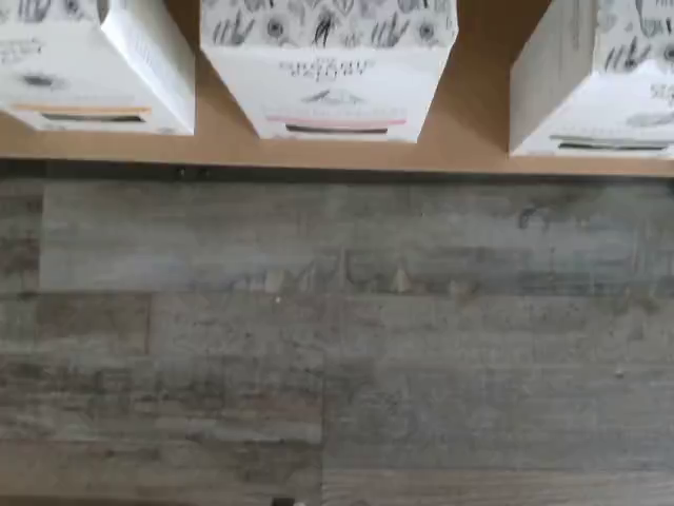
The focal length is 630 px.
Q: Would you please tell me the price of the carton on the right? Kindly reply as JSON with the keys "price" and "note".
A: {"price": null, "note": "The photo does not show what the carton costs, so I can't tell."}
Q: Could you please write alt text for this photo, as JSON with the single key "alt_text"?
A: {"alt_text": "White patterned cartons on a tan shelf above a grey wood-look floor, seen from above."}
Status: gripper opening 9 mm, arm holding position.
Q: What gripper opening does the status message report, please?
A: 9 mm
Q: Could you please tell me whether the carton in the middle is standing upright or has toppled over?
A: The middle carton is standing upright.
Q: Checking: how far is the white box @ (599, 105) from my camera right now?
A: about 34.6 centimetres
